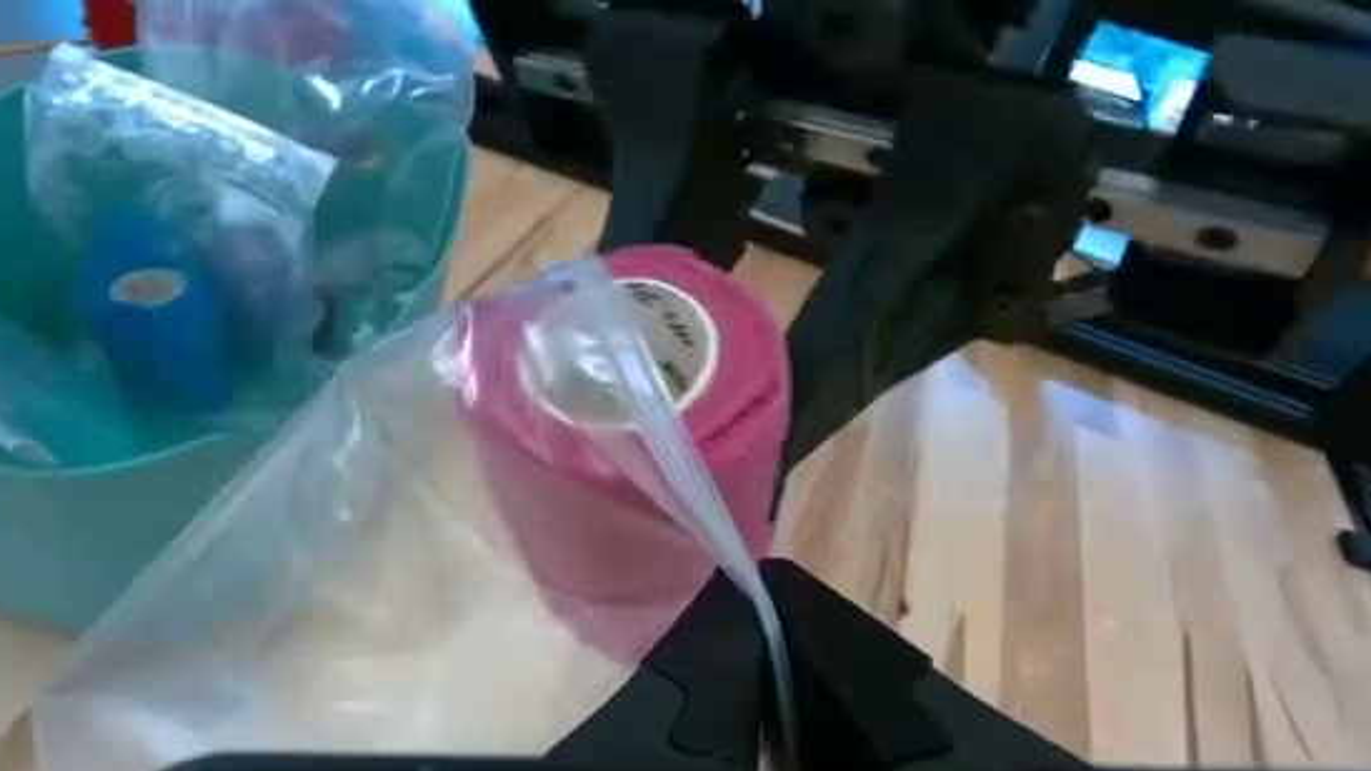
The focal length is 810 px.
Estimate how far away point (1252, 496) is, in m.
0.523
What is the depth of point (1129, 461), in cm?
52.3
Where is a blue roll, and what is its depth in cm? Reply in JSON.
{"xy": [148, 299], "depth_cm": 35.5}
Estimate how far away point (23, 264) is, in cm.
35.2
